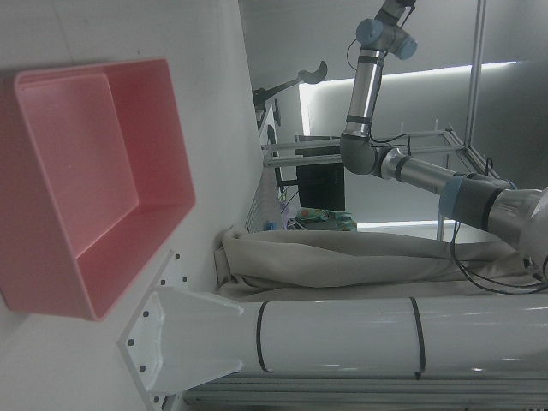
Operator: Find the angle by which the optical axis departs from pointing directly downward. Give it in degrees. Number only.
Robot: 81
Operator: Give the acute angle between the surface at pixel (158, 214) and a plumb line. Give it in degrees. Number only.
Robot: 2
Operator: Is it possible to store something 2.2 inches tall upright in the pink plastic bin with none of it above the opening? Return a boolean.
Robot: True
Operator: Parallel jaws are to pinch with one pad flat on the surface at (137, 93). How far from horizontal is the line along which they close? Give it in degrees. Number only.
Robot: 2
